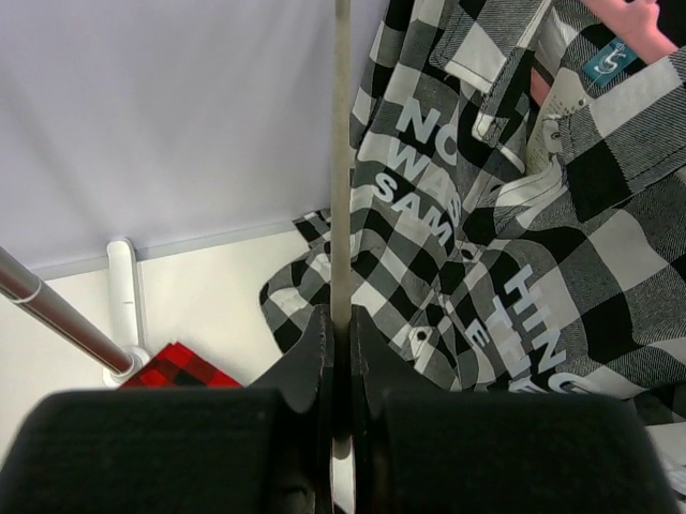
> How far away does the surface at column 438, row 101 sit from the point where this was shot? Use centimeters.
Approx. 33 centimeters.
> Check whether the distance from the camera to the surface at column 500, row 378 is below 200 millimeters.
No.
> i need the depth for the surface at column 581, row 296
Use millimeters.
Approx. 264 millimeters.
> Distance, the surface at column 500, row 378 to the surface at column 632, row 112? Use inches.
Approx. 10 inches.
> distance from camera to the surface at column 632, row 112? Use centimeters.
Approx. 19 centimeters.
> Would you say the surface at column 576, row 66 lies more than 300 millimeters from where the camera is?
No.
